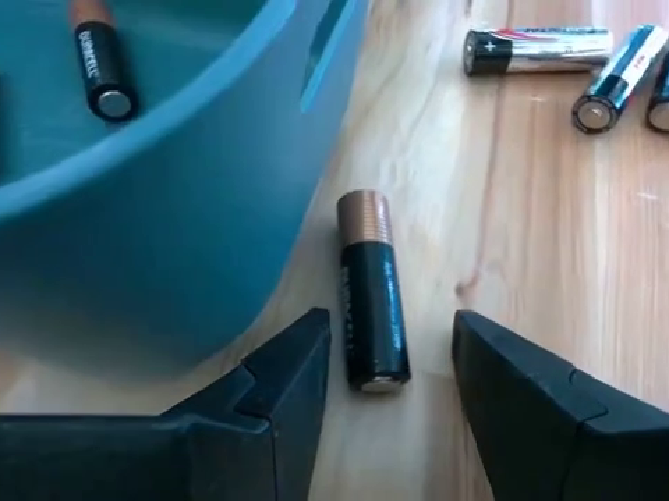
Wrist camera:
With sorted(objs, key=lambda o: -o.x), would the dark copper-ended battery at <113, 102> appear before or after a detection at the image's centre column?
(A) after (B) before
(A) after
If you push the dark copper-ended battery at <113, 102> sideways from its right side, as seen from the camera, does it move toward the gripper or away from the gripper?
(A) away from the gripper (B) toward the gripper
(A) away from the gripper
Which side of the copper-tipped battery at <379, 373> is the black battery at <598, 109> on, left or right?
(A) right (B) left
(A) right
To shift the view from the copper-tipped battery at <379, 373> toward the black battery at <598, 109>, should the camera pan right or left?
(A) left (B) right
(B) right
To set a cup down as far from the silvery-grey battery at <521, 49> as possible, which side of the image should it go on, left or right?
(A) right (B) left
(B) left
